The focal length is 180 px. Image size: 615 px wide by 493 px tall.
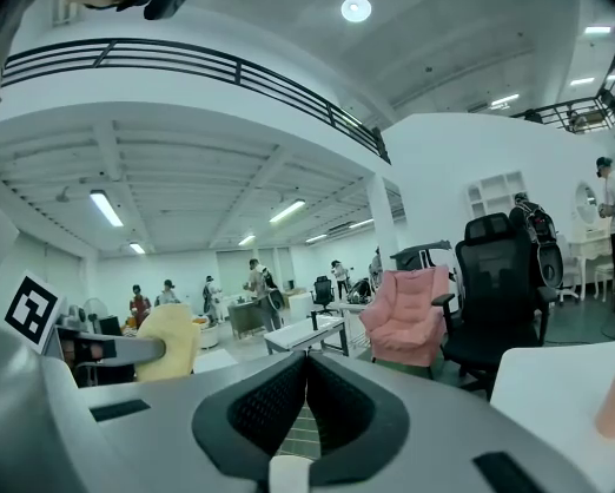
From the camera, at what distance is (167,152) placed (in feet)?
5.44

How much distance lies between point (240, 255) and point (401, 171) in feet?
15.70

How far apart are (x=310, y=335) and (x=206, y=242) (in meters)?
4.91

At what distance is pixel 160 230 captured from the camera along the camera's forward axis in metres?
3.64

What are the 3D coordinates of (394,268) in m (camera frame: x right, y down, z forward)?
(1.305, 0.315, 2.493)

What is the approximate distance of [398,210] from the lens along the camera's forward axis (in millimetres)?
5225

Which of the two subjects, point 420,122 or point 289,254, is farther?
point 289,254

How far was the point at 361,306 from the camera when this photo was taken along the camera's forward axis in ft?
6.43

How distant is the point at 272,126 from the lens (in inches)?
59.53

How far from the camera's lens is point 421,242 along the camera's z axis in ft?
9.69

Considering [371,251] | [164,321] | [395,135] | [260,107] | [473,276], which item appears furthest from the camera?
[371,251]

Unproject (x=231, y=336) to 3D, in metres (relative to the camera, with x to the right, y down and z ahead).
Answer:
(-1.801, 2.096, 3.671)

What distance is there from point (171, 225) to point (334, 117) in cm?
410.4

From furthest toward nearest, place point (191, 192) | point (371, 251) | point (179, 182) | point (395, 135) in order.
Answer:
point (371, 251), point (395, 135), point (191, 192), point (179, 182)

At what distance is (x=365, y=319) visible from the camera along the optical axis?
127.5 cm

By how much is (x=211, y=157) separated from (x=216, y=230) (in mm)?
2979

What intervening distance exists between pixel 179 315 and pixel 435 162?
3908mm

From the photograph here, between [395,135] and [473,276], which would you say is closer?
[473,276]

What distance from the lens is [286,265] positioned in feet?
17.40

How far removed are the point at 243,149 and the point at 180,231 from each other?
3365mm

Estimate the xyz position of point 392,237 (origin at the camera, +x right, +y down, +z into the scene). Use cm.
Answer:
(133.5, -15.2, 261.9)

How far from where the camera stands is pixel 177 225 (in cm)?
368.4
